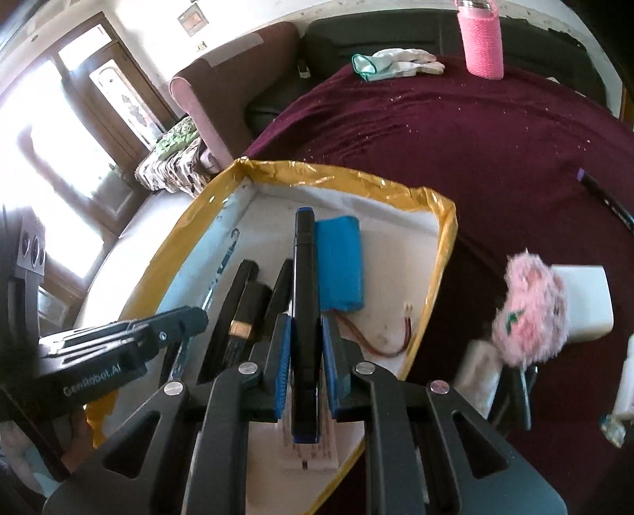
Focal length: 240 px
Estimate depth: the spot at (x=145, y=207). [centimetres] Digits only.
222.2
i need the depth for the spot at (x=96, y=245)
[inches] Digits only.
79.5
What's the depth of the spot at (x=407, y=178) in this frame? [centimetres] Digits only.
19.3
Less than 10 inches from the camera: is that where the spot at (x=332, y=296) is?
Yes.
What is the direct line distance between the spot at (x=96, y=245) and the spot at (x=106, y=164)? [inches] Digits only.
36.8
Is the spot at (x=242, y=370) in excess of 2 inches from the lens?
Yes.
